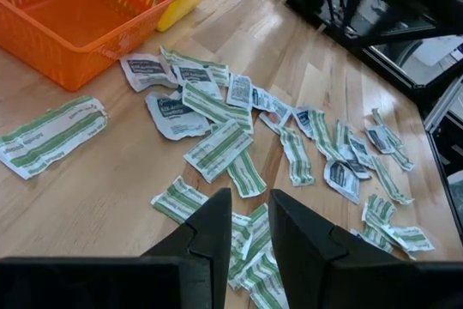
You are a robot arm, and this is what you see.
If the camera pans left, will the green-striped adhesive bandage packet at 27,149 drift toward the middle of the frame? yes
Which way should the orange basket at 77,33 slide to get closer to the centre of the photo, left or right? right
